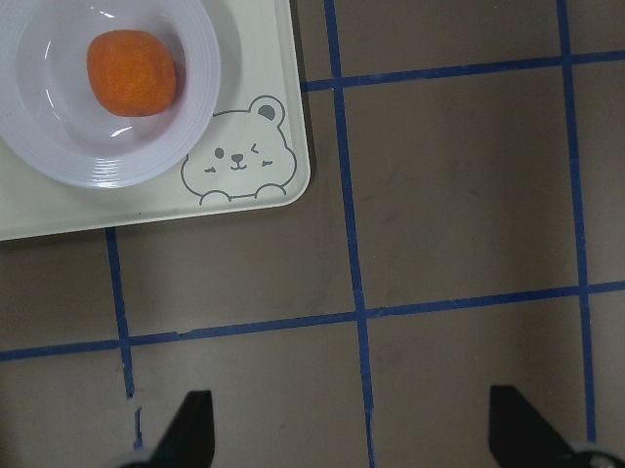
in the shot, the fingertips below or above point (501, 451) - above
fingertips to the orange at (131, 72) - 35.9 centimetres
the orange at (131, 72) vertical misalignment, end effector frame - up: 17.3 centimetres
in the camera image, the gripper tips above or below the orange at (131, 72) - below
